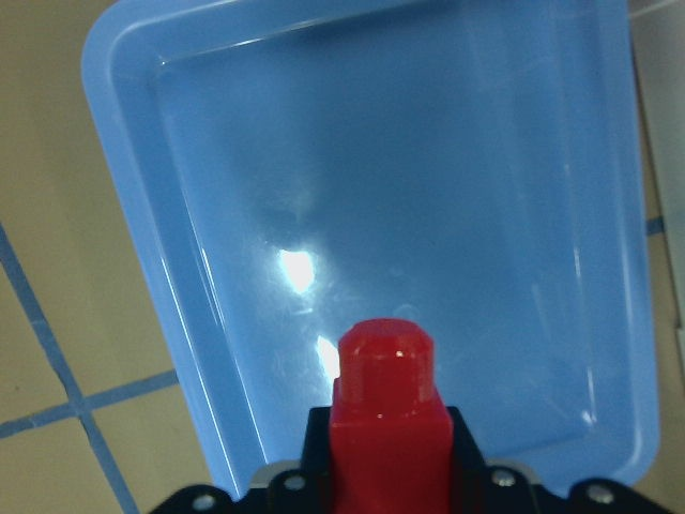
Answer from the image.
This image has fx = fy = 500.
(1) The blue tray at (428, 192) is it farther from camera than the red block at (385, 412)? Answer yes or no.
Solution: Yes
